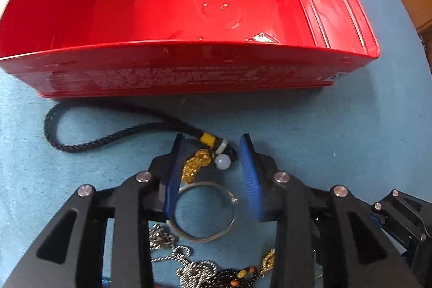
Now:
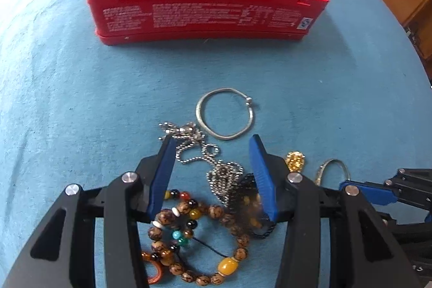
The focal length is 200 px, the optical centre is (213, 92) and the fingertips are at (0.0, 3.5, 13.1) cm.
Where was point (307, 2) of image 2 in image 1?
[352, 60]
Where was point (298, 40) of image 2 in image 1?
[317, 90]
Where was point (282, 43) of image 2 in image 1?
[293, 97]
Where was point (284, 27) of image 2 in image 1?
[305, 81]
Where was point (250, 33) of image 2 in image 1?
[253, 89]
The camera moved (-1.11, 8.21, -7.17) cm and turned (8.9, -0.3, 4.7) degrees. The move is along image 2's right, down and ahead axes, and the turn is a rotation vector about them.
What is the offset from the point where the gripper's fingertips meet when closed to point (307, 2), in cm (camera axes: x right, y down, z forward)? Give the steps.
Match in image 1: (352, 60)
Lens distortion: too large to triangulate
Estimated depth ≈ 17.4 cm
Right of the camera ≈ 9.7 cm
Down from the camera ≈ -9.3 cm
From the fingertips = (right, down, depth) - fingertips = (9.7, -9.3, 17.4) - (0.0, 3.5, 13.1) = (9.7, -12.8, 4.3) cm
Between the fingers? no
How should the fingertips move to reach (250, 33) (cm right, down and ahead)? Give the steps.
Match in image 1: (253, 89)
Lens distortion: small
With the camera's turn undone = (253, 89) rotated by (-8.9, 0.3, -4.7) degrees = (255, 117)
Shift in y = 117 - 33 = 84 px
Pixels from centre = 117 - 92 = 25 px
Depth = (focal length × move down - pixels from centre × move ahead) / shift = (200 × 8.21 - 25 × (-7.17)) / 84 = (1642 - (-179.25)) / 84 = 1821.25 / 84 = 21.7 cm
Right of the camera ≈ 4.2 cm
Down from the camera ≈ -6.7 cm
From the fingertips = (right, down, depth) - fingertips = (4.2, -6.7, 21.7) - (0.0, 3.5, 13.1) = (4.2, -10.2, 8.6) cm
Between the fingers? no
